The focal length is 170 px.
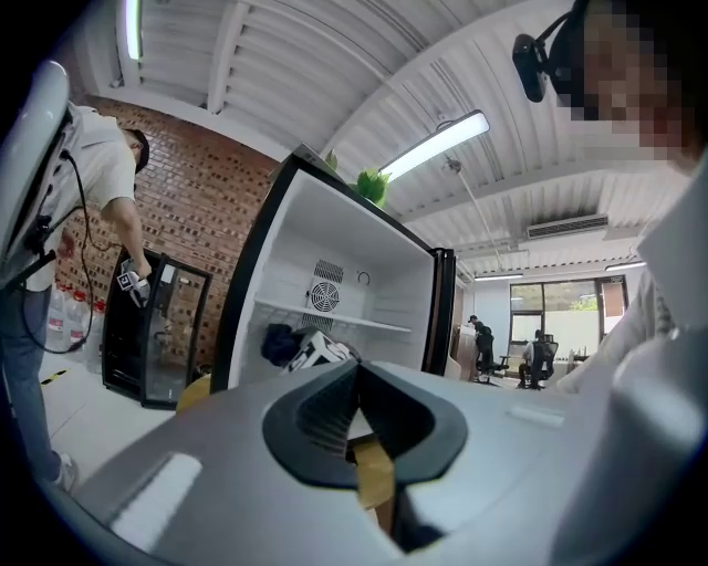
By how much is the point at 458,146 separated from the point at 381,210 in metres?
1.921

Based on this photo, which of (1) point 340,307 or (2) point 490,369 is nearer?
(1) point 340,307

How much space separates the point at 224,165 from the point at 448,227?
3.231m

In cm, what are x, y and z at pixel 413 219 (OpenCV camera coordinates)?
(87.7, -97.7, 249.9)

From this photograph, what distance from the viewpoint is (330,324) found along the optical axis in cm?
44.2

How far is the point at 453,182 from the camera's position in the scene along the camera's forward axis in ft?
5.963

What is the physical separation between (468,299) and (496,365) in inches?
82.13

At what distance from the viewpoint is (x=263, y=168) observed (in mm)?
1415

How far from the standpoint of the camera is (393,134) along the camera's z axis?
1379mm

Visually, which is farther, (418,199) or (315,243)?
(418,199)

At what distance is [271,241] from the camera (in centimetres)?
18.8

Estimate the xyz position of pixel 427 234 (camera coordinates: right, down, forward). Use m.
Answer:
(1.335, -0.882, 3.016)

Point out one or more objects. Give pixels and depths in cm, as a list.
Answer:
- cloth (280, 345): 29.8 cm

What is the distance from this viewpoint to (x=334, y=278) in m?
0.459

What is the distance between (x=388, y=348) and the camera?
42.2cm

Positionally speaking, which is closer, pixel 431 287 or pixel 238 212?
pixel 431 287

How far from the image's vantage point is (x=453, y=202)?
6.620 feet

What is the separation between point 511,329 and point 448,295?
4603 mm
